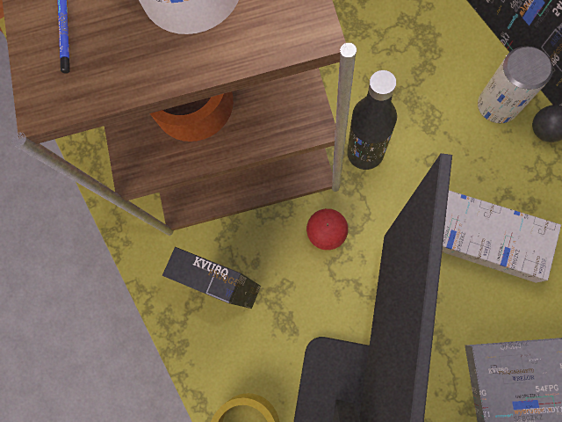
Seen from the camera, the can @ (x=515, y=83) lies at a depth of 0.66 m.
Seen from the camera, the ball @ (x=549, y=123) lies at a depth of 0.71 m.
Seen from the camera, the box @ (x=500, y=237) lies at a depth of 0.69 m.
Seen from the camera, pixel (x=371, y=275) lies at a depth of 0.73 m.
